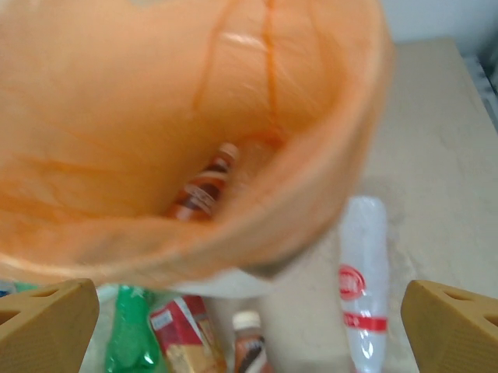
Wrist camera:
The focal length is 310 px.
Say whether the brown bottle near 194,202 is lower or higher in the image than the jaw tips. higher
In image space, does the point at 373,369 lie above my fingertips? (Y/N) N
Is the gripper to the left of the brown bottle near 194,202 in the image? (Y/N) N
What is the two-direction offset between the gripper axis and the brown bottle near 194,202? left 7.2 centimeters / down 12.8 centimeters
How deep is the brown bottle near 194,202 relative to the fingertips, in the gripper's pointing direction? 27.7 centimeters
